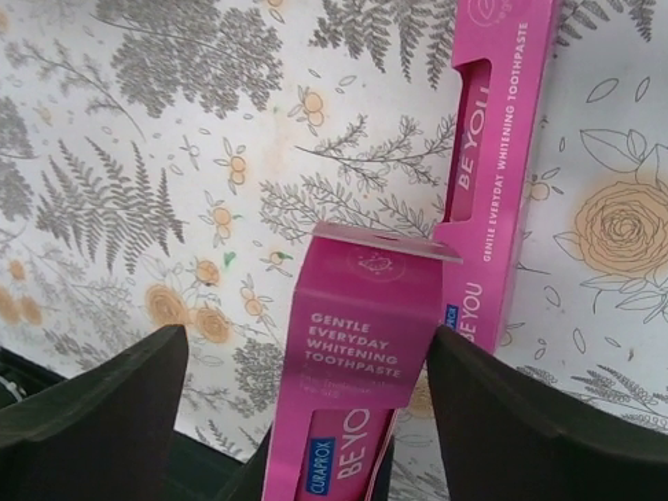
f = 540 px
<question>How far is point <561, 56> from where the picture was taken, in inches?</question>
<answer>That's 8.5 in.</answer>
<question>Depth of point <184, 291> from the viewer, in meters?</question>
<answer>The camera is 0.364 m from point <184, 291>.</answer>
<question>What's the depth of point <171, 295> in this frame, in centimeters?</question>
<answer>It's 37.2 cm away.</answer>
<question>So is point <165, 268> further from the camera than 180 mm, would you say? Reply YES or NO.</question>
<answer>YES</answer>
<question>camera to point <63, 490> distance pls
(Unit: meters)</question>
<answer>Close to 0.075 m.</answer>
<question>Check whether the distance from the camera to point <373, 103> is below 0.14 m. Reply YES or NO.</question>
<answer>NO</answer>
